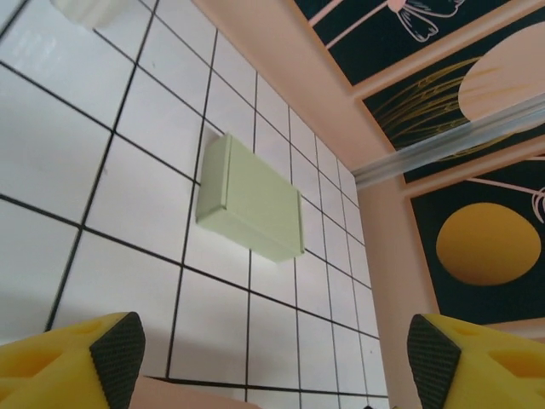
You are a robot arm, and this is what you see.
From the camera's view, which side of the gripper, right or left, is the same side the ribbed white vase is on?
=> left
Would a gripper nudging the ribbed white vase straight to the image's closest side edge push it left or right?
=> left
